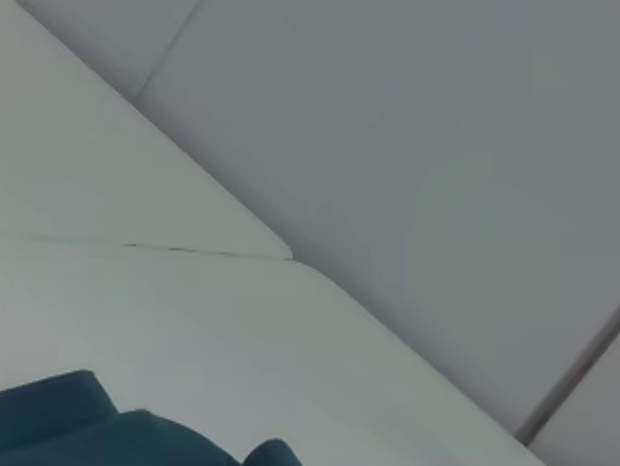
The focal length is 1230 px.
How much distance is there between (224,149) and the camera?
916mm

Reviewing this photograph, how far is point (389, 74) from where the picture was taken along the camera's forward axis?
857mm

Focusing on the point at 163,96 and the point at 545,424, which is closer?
the point at 545,424

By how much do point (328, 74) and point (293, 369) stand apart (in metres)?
0.289

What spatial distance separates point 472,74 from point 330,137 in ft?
0.364

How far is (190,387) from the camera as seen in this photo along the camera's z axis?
549 mm

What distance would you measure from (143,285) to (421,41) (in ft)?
1.043

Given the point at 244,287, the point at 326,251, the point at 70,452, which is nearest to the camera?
the point at 70,452

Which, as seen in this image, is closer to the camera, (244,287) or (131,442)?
(131,442)

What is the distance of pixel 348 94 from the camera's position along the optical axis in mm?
871

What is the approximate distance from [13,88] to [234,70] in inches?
7.52

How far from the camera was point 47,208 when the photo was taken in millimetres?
632

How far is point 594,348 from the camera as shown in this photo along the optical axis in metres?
0.792

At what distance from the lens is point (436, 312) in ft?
2.750

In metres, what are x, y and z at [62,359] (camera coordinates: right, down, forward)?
(-0.100, 0.051, 0.494)

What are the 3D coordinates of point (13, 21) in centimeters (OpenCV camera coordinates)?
(-22.6, -16.1, 92.8)

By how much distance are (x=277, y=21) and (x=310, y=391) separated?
349 mm

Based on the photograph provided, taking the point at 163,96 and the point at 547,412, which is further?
the point at 163,96

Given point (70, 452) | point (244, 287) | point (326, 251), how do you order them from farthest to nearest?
point (326, 251)
point (244, 287)
point (70, 452)

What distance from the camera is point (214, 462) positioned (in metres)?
0.461

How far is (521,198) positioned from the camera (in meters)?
0.813

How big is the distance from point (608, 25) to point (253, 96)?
0.844ft

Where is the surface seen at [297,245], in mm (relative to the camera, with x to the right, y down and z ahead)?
(-9, 9, 883)
